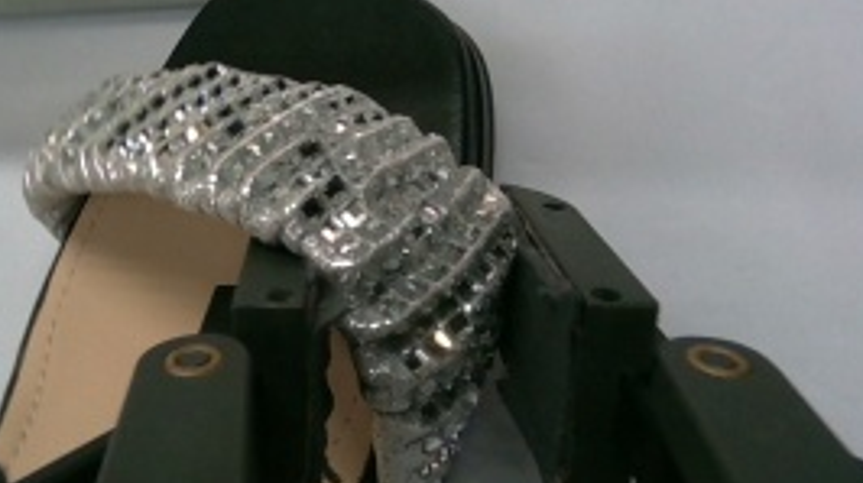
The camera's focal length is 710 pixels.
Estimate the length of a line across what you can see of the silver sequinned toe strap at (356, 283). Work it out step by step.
True size: about 6.3 cm
Endpoints: (130, 79), (479, 394)
Apparent size = sqrt((479 - 130)^2 + (394 - 79)^2) = 470 px
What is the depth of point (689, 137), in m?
0.130
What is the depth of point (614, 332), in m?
0.070
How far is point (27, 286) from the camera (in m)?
0.162
